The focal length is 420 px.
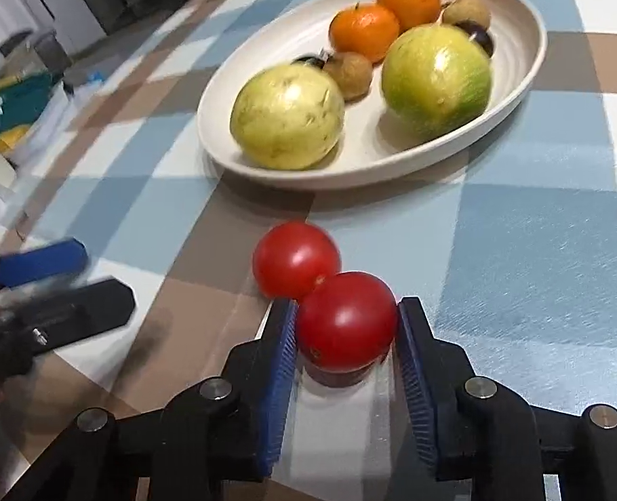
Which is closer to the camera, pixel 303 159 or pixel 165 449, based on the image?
pixel 165 449

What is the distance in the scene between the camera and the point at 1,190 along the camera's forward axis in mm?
628

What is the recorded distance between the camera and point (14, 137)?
2.193ft

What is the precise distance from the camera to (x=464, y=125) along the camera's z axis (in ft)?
0.491

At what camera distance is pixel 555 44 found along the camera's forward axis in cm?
18.6

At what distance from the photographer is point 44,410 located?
0.183 meters

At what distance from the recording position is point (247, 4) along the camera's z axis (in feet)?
1.341

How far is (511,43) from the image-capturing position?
0.187 metres

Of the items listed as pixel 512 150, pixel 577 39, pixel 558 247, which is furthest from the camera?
pixel 577 39

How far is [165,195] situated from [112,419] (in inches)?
7.35

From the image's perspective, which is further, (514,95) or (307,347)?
(514,95)

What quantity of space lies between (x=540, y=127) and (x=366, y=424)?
0.144m

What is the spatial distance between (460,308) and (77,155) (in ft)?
1.182

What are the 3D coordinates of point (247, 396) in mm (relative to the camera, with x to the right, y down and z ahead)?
(-13, 31, 83)

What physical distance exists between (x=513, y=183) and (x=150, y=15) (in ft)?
10.012

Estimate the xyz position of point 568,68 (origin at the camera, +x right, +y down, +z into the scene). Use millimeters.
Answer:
(136, -94, 173)

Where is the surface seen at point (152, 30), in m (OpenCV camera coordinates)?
(-1.027, -1.357, 2.250)

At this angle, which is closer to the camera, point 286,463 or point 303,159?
point 286,463

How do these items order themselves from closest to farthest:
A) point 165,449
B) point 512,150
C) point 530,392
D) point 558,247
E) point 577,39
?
point 165,449 → point 530,392 → point 558,247 → point 512,150 → point 577,39

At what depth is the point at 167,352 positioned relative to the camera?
17.3cm

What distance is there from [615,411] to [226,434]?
0.076 m

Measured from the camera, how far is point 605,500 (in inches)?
1.74

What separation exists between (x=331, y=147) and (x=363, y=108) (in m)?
0.043
